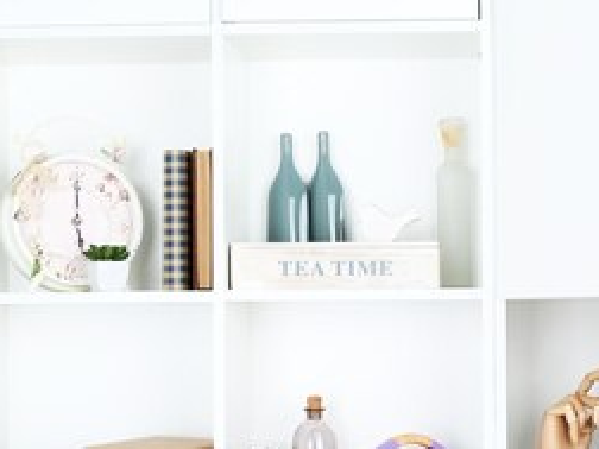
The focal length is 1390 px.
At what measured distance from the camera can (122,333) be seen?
106 inches

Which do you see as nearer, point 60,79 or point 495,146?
point 495,146

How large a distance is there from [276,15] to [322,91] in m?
0.31

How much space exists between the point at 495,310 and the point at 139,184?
0.79 meters

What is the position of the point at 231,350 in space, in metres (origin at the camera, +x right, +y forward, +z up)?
(-0.12, 2.44, -0.22)

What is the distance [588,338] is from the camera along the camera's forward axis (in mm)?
2566

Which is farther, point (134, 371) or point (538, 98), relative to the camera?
point (134, 371)

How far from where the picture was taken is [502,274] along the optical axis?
7.50 ft

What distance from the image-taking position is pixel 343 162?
266 cm

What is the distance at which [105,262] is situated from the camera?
250 centimetres

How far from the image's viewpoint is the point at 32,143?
266 centimetres

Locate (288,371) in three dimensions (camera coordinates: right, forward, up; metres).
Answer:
(-0.02, 2.65, -0.28)

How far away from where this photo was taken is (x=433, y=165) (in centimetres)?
263

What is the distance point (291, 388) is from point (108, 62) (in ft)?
2.33

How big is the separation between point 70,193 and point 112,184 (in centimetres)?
8

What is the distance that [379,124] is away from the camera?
8.71 feet

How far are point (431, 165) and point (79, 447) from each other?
2.82 feet

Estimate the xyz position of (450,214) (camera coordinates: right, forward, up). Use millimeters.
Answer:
(273, 2513, 18)

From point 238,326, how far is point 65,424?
1.41ft

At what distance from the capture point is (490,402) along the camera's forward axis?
2275mm
